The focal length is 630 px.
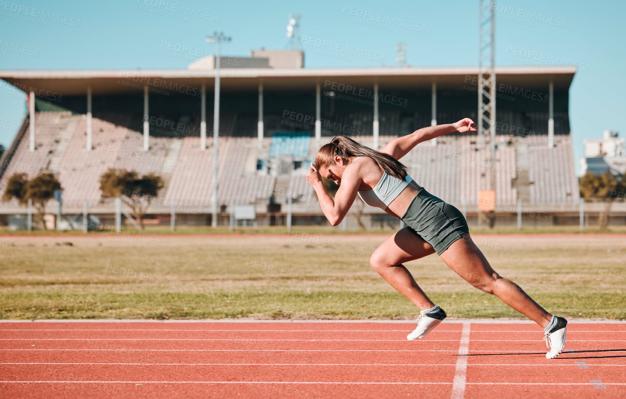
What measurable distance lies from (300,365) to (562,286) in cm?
790

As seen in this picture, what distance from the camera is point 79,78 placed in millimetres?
52938

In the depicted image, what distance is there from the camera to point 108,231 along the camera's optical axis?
37.7m

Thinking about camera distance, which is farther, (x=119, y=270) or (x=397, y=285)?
(x=119, y=270)

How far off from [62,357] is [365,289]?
6.56 meters

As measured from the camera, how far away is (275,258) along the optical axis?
62.8ft

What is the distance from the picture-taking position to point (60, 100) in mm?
60225

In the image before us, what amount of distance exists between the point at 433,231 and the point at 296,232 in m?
29.8

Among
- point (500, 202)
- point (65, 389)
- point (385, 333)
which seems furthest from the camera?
point (500, 202)

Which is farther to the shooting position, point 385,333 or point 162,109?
point 162,109

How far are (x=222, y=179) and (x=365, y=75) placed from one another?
14.0 m

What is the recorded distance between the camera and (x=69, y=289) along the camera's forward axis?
11.4 meters

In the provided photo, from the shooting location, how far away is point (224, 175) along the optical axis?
50948 millimetres

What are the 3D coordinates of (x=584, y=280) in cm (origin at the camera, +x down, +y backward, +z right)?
(162, -1264, 543)

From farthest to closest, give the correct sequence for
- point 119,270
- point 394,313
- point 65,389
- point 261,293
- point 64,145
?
point 64,145
point 119,270
point 261,293
point 394,313
point 65,389

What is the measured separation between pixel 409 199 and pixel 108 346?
3346 mm

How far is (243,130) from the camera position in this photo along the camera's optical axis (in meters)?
55.4

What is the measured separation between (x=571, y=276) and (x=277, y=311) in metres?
7.72

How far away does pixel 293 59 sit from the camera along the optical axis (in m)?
58.9

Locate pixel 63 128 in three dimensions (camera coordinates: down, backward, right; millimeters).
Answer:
(-6577, -58504, -23027)

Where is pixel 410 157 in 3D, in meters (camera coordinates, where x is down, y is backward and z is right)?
(-3.45, -51.58, 7.97)

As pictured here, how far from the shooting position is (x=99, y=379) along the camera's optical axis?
4850 mm

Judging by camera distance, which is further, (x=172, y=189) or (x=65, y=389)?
(x=172, y=189)
